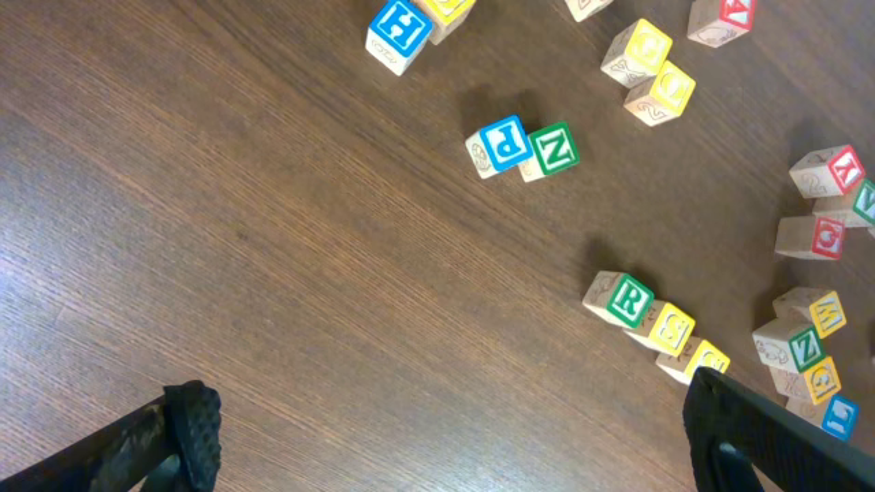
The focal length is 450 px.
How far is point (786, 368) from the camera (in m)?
0.353
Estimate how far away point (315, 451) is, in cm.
29.0
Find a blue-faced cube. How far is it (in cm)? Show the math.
Location: (499, 145)
Edge pixels: (472, 159), (525, 135)
Size in pixels = √((525 − 472)² + (159 − 135)²) = 58 px
True size ≈ 3.9 cm
Distance from the camera = focal length × true size / size in pixels = 450 × 3.9 / 58 = 30.3 cm
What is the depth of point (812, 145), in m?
0.388
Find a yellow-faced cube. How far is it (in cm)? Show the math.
Location: (658, 100)
Edge pixels: (646, 83), (682, 111)
Size in pixels = √((682 − 646)² + (111 − 83)²) = 46 px
True size ≈ 3.4 cm
Distance from the camera = focal length × true size / size in pixels = 450 × 3.4 / 46 = 33.3 cm
